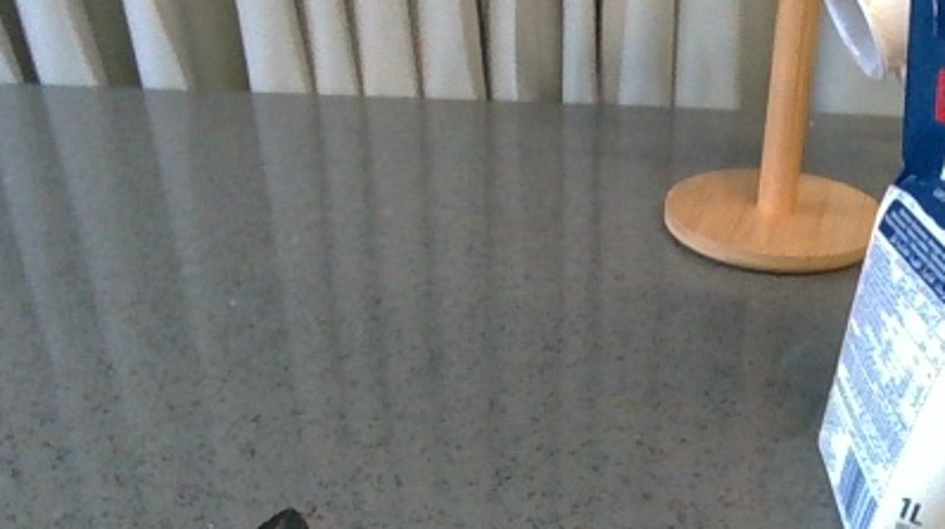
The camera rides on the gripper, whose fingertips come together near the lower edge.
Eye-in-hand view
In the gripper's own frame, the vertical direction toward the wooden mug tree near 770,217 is down.
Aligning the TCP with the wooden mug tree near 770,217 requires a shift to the right.
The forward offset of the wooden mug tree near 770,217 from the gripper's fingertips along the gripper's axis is 15.8 in.
